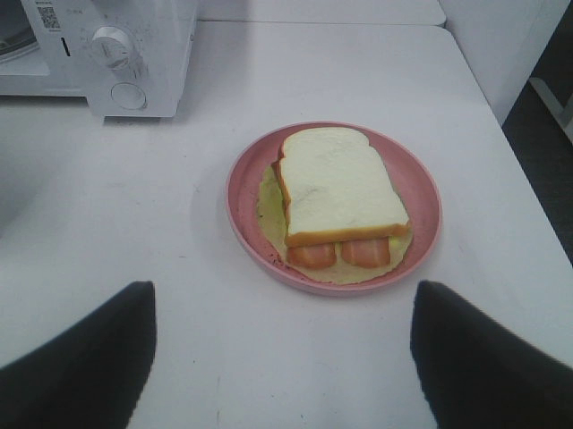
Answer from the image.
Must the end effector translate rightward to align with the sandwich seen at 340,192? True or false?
True.

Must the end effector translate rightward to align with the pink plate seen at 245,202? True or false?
False.

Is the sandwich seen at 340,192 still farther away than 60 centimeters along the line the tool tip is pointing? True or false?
False.

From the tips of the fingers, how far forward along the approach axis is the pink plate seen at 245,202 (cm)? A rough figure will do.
About 31 centimeters.

